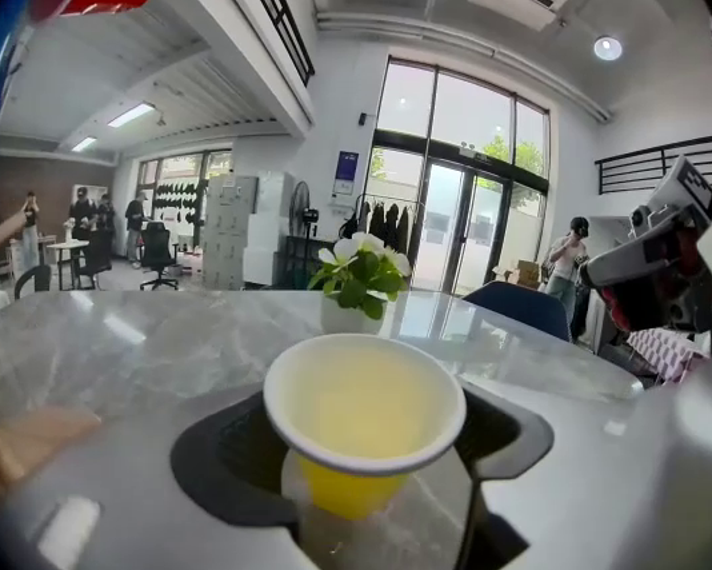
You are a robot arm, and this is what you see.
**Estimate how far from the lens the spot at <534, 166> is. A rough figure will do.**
Close to 2.8 m.

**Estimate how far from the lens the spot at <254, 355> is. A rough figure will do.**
Close to 0.2 m.

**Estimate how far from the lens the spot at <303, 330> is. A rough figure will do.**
Close to 0.3 m.

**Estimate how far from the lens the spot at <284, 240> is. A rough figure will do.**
Close to 2.9 m.

